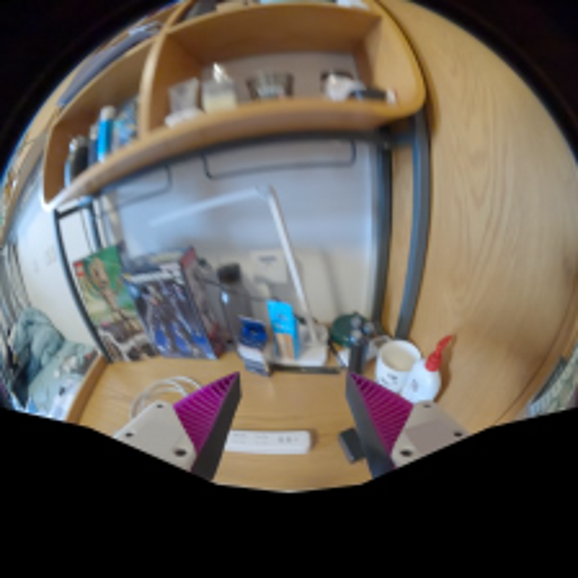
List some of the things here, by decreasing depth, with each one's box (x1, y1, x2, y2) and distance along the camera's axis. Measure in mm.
white desk lamp: [150, 186, 328, 366]; 549 mm
white cable: [129, 377, 201, 418]; 493 mm
blue box: [268, 302, 299, 359]; 487 mm
model kit box: [72, 245, 155, 361]; 481 mm
model kit box: [124, 248, 224, 359]; 461 mm
white mug: [374, 341, 421, 392]; 426 mm
white power strip: [224, 431, 312, 454]; 339 mm
small black box: [338, 428, 364, 462]; 319 mm
white bottle with red cap: [400, 335, 452, 403]; 304 mm

